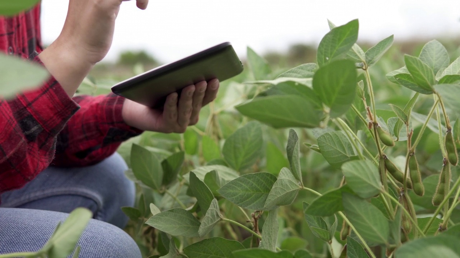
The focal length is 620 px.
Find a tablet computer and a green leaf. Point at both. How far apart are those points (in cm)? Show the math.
Tablet computer: pixel (180, 75), depth ≈ 85.0 cm
Green leaf: pixel (282, 111), depth ≈ 59.8 cm
Offset in the image plane ≈ 13.0 cm
Depth offset = 85.0 - 59.8 = 25.2 cm
Total distance = √(offset in the image plane² + depth offset²) = √(13.0² + 25.2²) = 28.4 cm
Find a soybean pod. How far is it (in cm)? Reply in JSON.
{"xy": [441, 184], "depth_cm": 72.4}
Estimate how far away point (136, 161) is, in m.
0.96
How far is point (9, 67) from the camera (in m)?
0.50
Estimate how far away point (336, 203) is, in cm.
66.0
